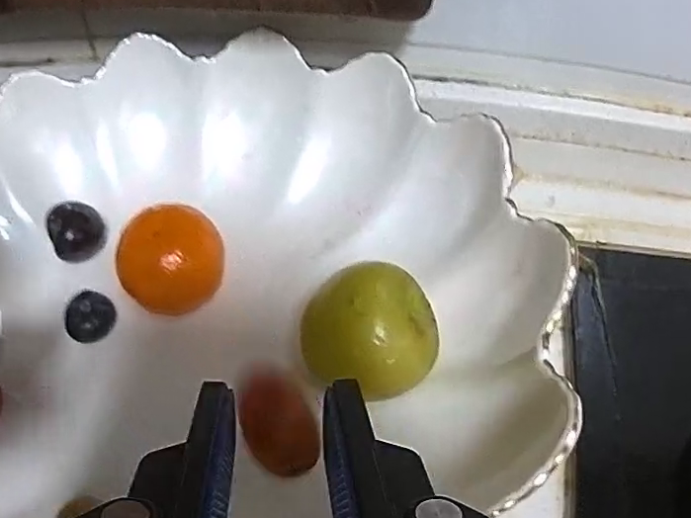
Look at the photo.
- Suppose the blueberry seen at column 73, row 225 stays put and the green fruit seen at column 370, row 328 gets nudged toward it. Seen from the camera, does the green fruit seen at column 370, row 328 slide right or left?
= left
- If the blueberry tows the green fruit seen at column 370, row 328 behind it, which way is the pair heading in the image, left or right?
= left
